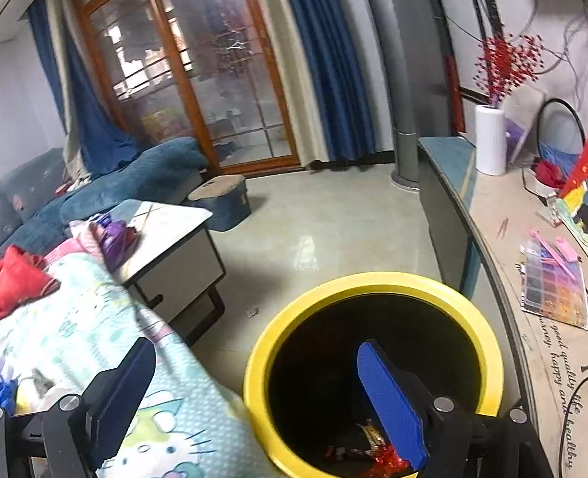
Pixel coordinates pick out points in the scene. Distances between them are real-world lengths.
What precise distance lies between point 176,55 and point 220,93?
1.683 ft

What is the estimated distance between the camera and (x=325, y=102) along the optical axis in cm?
172.4

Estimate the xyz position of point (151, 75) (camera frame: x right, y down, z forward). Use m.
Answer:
(-1.205, -1.507, 2.108)

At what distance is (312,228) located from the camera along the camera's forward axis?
1498mm

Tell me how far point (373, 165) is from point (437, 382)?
186.6cm

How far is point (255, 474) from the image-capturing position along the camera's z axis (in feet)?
0.576

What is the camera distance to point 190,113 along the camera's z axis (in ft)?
7.267

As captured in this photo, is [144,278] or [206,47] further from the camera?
[206,47]

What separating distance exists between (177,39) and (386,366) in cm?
268.3

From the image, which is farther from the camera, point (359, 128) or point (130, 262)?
point (359, 128)

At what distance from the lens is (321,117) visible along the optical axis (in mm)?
1771

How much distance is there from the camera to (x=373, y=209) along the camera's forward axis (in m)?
1.538

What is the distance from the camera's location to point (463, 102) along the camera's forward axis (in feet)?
4.462

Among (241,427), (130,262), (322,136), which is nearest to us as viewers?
(241,427)

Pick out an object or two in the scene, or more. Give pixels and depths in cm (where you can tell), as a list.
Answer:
- coffee table [173, 248]: 81.4 cm
- yellow-rimmed black trash bin [485, 335]: 25.4 cm
- bead box [554, 287]
- white vase [490, 138]: 65.7 cm
- cartoon-cat blanket [173, 459]: 15.9 cm
- long low cabinet [547, 335]

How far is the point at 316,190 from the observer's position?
1868mm

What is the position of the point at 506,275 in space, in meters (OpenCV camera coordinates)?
(0.374, 0.052, 0.410)

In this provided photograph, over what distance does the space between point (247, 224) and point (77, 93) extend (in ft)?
6.804
